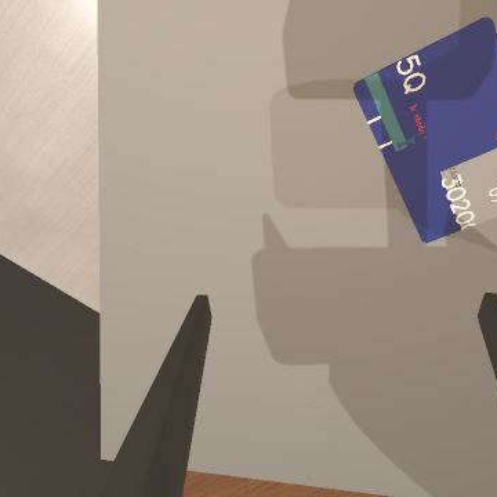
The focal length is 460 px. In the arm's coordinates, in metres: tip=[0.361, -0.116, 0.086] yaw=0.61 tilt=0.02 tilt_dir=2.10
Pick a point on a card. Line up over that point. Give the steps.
Card: at (450, 131)
Where the gripper would land: (331, 161)
Gap right in the image ~ 0.049 m
Gap up in the image ~ 0.013 m
Image right, in the arm's axes = (cos(yaw), sin(yaw)) = (cos(0.61), sin(0.61)) = (0.820, 0.573)
Image up, in the arm's axes = (-sin(yaw), cos(yaw)) = (-0.573, 0.820)
Move = gap right * image right + gap up * image up = 0.049 * (0.820, 0.573) + 0.013 * (-0.573, 0.820) = (0.033, 0.039) m
New position = tip + move = (0.361, -0.116) + (0.033, 0.039) = (0.394, -0.077) m
Length of the move = sqrt(0.033**2 + 0.039**2) = 0.051 m
Lined up to begin with (within 0.02 m)? 0.051 >= 0.02, so no
